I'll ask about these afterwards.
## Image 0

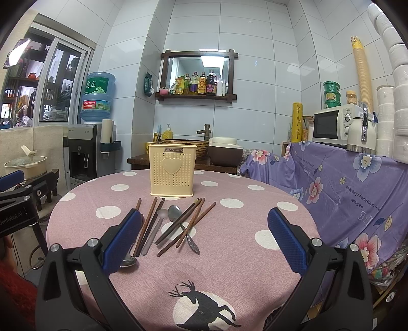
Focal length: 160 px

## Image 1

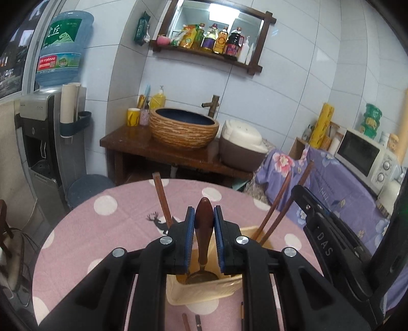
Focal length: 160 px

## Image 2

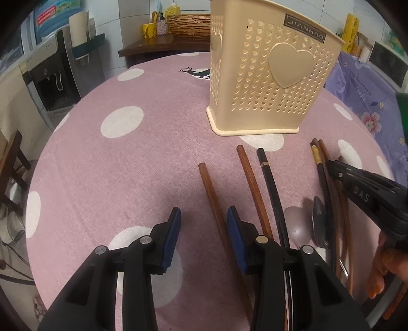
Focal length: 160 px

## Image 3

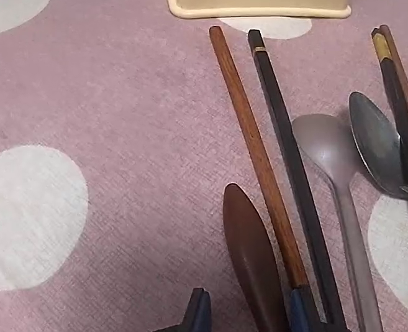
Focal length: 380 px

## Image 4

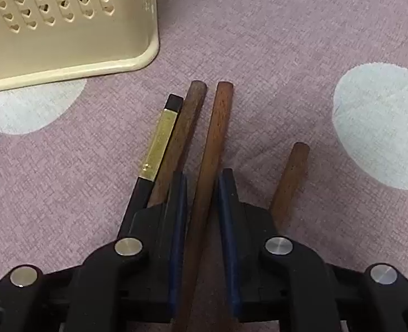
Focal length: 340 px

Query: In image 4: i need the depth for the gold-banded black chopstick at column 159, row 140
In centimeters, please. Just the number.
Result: 14
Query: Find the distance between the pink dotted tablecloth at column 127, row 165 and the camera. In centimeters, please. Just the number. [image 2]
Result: 15
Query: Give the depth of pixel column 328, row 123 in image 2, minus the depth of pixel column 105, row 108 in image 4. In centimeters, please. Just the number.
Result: 7
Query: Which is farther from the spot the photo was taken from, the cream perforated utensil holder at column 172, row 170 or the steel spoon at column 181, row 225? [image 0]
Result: cream perforated utensil holder
